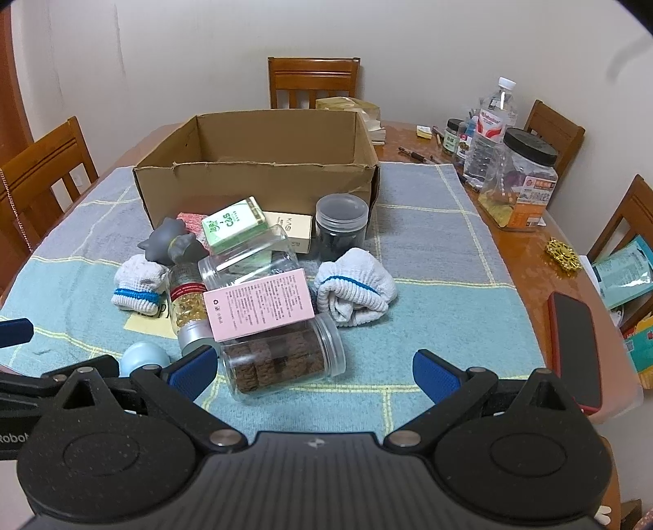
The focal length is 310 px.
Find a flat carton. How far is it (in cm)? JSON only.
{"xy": [258, 304], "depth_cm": 22.3}
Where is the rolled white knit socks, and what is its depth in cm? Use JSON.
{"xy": [355, 289], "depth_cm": 26.4}
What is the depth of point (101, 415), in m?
0.05
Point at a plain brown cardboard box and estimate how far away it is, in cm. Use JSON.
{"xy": [261, 183], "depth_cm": 31.8}
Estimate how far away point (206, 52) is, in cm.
101.4
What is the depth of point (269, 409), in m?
0.23
